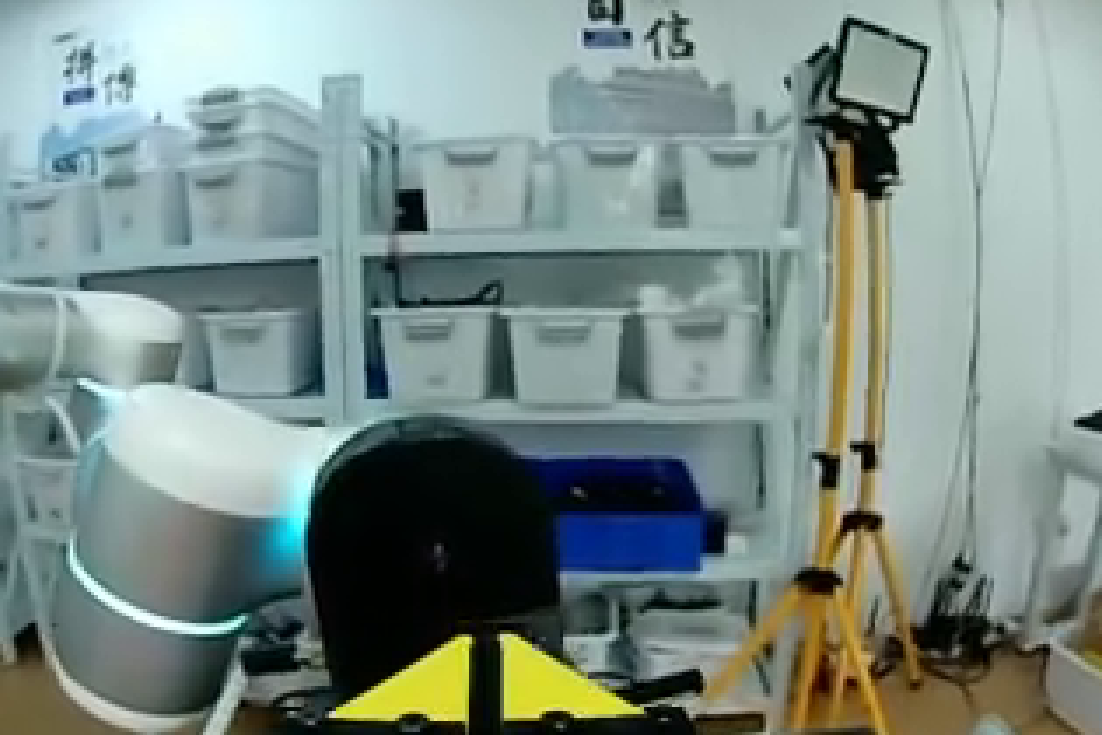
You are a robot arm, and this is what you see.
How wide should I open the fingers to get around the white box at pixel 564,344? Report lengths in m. about 0.25 meters
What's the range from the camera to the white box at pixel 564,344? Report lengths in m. about 1.72 meters
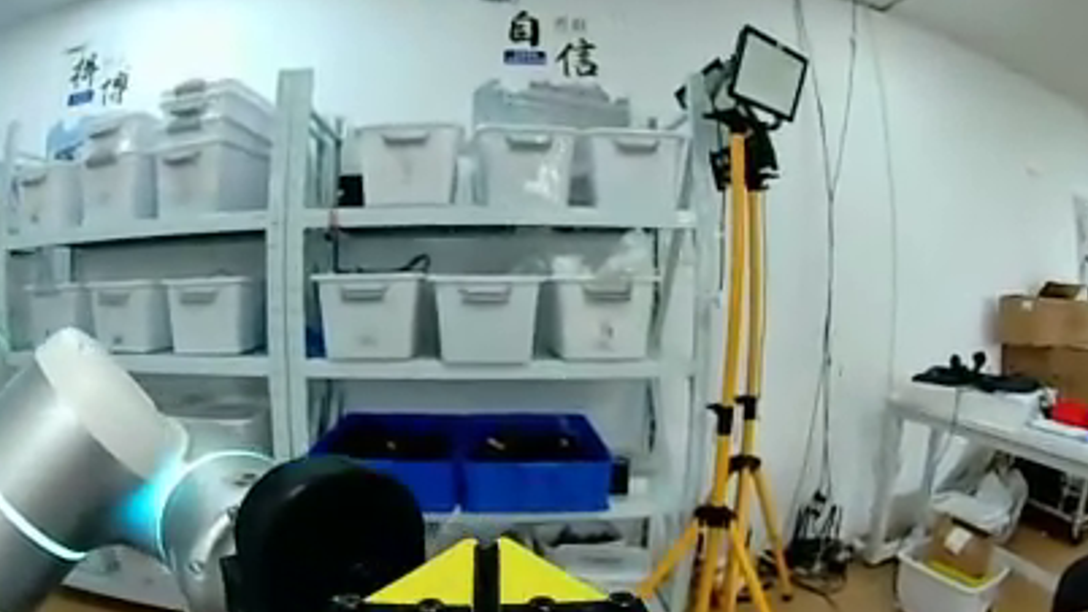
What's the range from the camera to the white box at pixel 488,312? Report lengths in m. about 1.47 meters
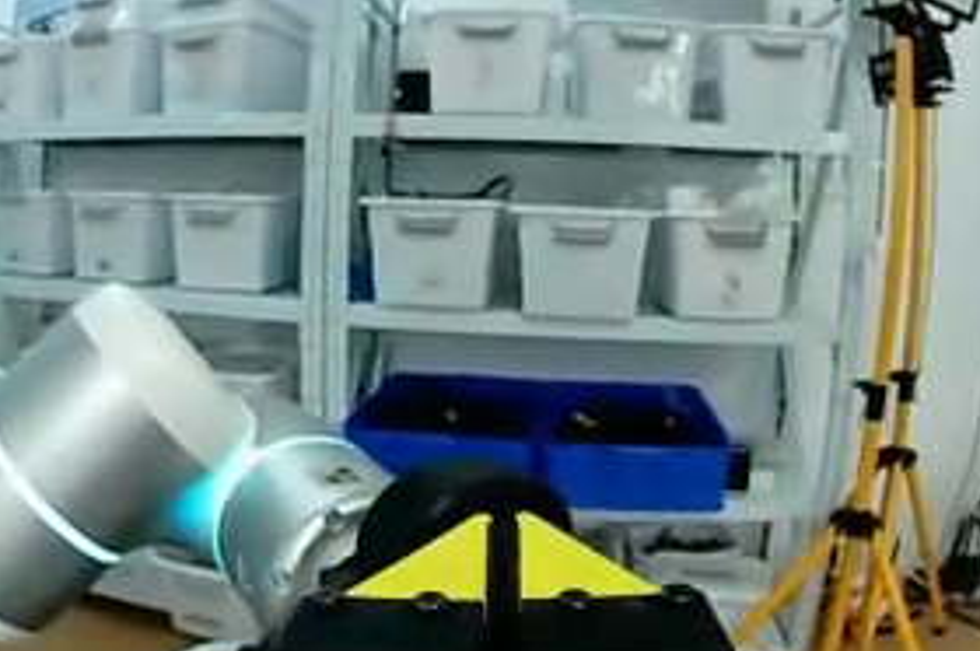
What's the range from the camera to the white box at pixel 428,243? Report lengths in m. about 1.53 meters
